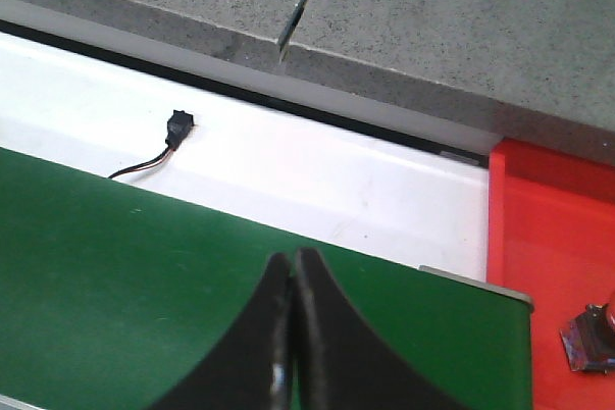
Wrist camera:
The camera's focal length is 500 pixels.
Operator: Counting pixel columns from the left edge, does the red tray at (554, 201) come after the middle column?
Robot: Yes.
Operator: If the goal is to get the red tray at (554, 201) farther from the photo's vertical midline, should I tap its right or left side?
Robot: Left.
